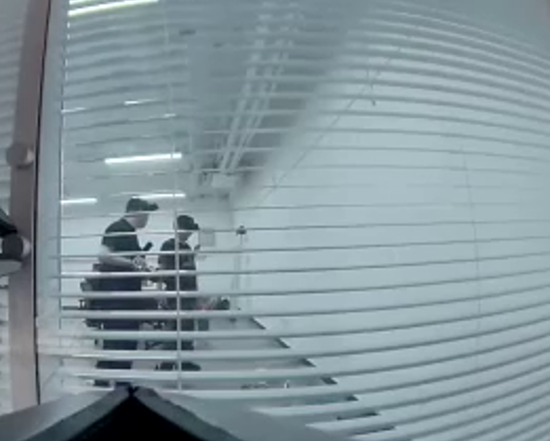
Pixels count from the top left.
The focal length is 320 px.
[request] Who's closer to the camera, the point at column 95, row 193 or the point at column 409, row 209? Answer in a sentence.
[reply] Of the two, the point at column 95, row 193 and the point at column 409, row 209, the one nearest the camera is the point at column 95, row 193.
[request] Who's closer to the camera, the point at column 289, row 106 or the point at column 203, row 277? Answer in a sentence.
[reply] Of the two, the point at column 289, row 106 and the point at column 203, row 277, the one nearest the camera is the point at column 203, row 277.
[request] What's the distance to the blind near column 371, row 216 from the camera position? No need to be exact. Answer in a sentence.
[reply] The blind near column 371, row 216 lies at roughly 0.38 m from the camera.
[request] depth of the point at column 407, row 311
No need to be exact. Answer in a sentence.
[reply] The estimated depth of the point at column 407, row 311 from the camera is 0.37 m.
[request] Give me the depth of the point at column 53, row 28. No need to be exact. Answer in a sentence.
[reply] From where the picture was taken, the point at column 53, row 28 is about 0.31 m away.
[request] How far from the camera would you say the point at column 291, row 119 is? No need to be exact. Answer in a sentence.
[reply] Along the camera's viewing axis, the point at column 291, row 119 is 0.37 m out.
